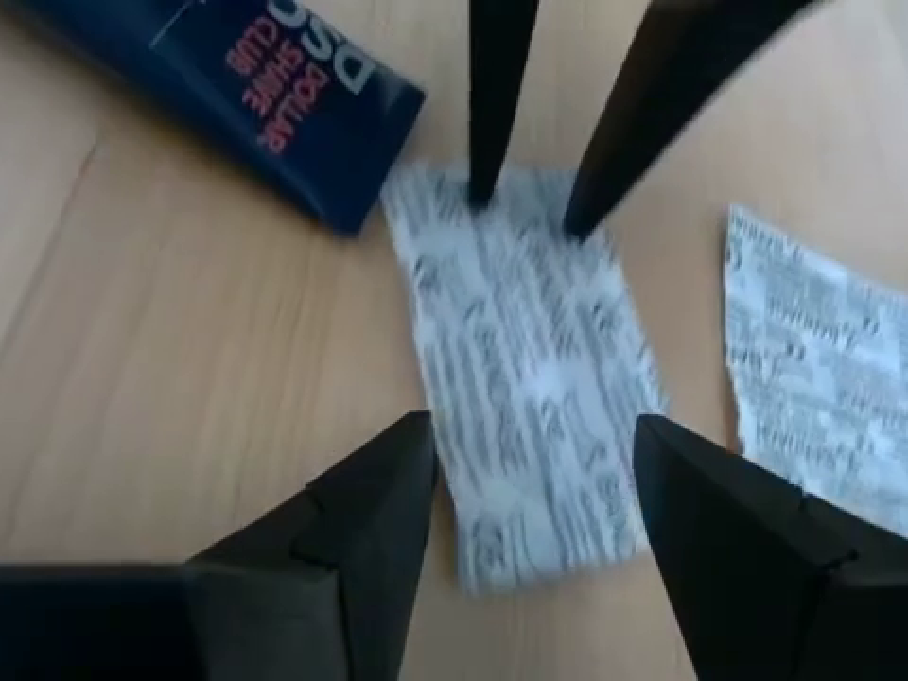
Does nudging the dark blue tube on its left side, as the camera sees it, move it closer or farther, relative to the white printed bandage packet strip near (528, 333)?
closer
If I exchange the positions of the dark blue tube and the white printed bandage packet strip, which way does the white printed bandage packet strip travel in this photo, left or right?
left
